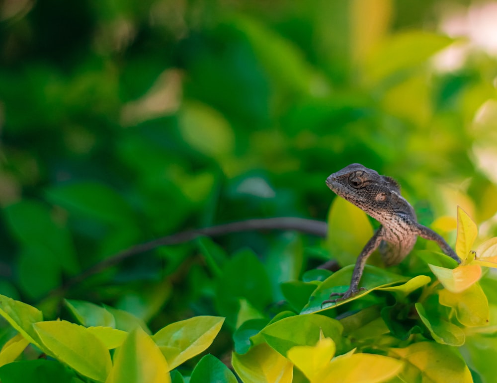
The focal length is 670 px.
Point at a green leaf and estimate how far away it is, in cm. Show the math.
Pixel: (344, 282)
Edge pixels: (303, 308), (407, 276)
Apparent size = √((407 − 303)² + (308 − 276)²) = 109 px
True size ≈ 3.4 cm
Depth = focal length × true size / apparent size = 670 × 3.4 / 109 = 20.9 cm
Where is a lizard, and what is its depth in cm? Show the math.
Pixel: (386, 214)
Edge pixels: (356, 163), (399, 263)
Apparent size = √((399 − 356)² + (263 − 163)²) = 109 px
True size ≈ 3.8 cm
Depth = focal length × true size / apparent size = 670 × 3.8 / 109 = 23.4 cm
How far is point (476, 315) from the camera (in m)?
0.19
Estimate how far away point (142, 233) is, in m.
0.31
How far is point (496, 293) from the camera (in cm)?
22.0
